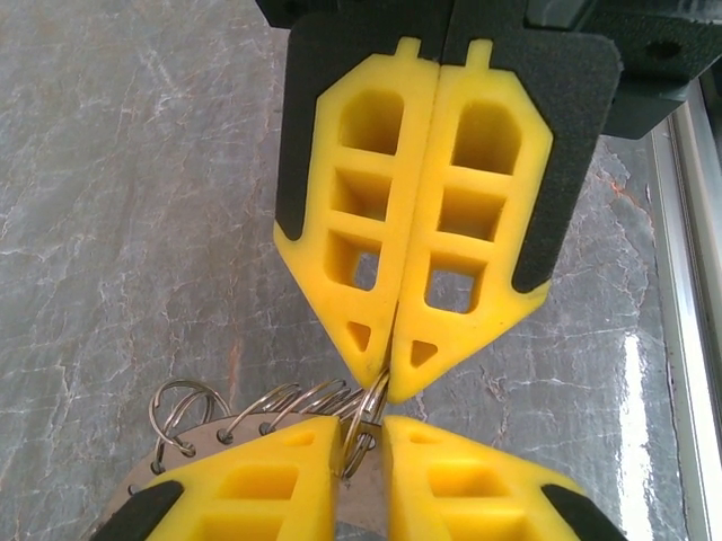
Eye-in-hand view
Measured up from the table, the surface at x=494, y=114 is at 6 inches.
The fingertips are 4 inches off the table.
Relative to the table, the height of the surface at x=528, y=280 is 5 inches.
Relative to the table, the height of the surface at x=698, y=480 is 0 inches.
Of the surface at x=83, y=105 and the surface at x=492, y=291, the surface at x=492, y=291 is higher.
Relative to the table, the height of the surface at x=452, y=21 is 6 inches.
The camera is 8 inches above the table.
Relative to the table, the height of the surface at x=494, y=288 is 5 inches.
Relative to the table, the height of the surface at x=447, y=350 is 5 inches.
